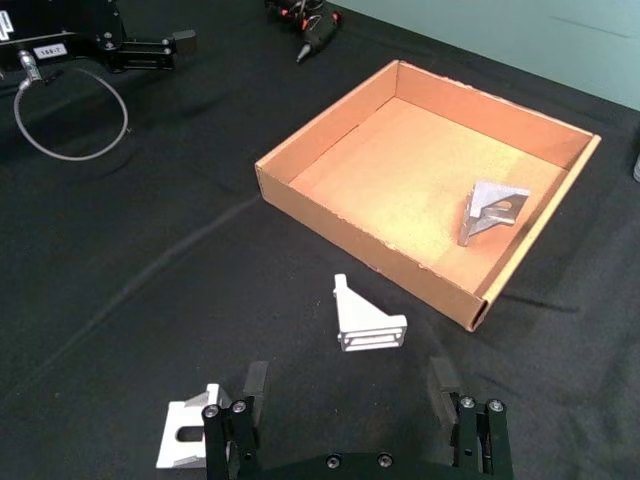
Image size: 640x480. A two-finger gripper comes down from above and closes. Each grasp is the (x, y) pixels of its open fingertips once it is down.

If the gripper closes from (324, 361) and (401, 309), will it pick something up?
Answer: Yes

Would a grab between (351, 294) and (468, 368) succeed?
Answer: No

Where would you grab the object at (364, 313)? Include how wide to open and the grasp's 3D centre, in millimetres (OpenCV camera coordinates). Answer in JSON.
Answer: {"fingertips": [[308, 294], [420, 365]], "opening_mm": 87, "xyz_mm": [28, 57, 260]}

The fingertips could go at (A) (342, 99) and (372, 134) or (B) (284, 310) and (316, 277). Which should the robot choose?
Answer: A

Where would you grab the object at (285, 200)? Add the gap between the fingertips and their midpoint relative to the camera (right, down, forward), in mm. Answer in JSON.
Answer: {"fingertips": [[514, 222], [555, 241]], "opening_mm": 31, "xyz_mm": [165, -7, 300]}

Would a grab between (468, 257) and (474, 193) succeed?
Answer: Yes

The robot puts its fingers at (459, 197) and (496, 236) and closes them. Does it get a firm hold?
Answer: Yes

